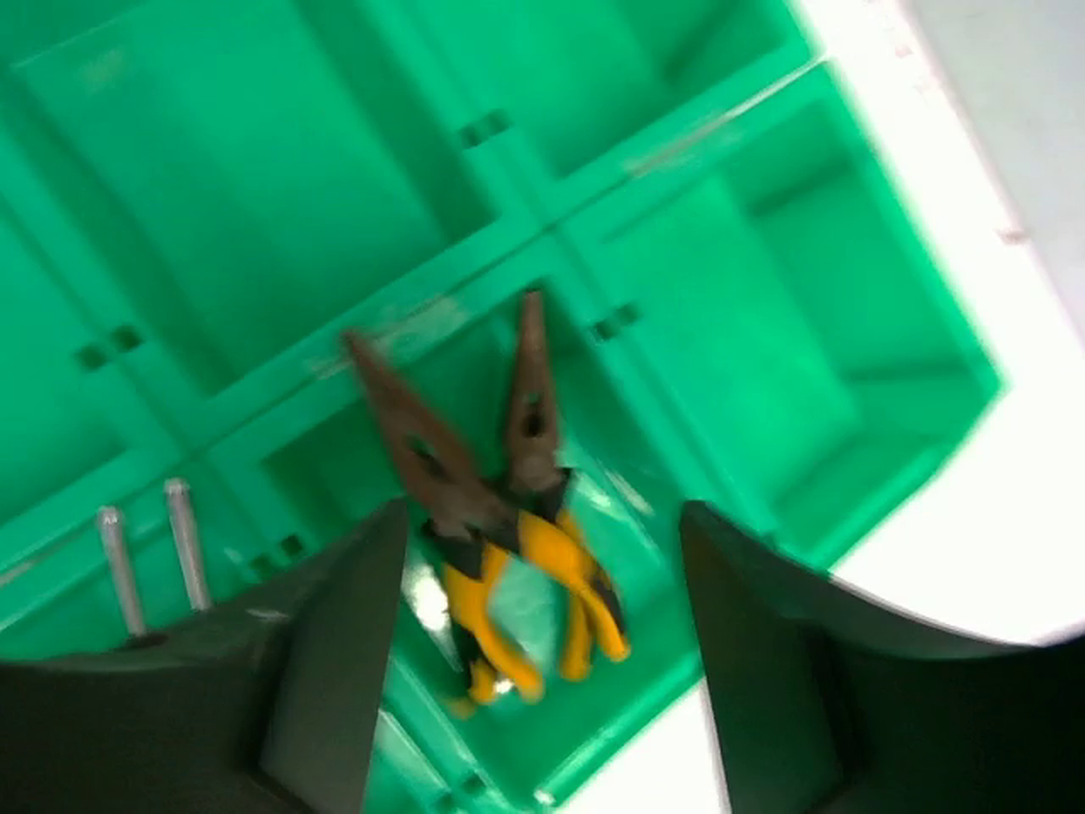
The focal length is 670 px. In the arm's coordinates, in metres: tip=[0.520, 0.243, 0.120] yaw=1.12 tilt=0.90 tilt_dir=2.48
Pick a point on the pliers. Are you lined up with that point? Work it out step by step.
Pliers: at (509, 543)
Where the gripper would land if it went straight down: (494, 493)
Gap right in the picture ~ 0.006 m
Gap up in the picture ~ -0.017 m
Picture right, in the arm's axes = (cos(yaw), sin(yaw)) = (cos(1.12), sin(1.12)) = (0.436, 0.900)
Picture up, in the arm's axes = (-sin(yaw), cos(yaw)) = (-0.900, 0.436)
Move = gap right * picture right + gap up * picture up = 0.006 * (0.436, 0.900) + (-0.017) * (-0.900, 0.436) = (0.018, -0.002) m
Goal = tip + move = (0.520, 0.243) + (0.018, -0.002) = (0.538, 0.241) m
Length of the move = sqrt(0.018**2 + (-0.002)**2) = 0.018 m
Lined up (within 0.02 m)? 0.018 < 0.02, so yes
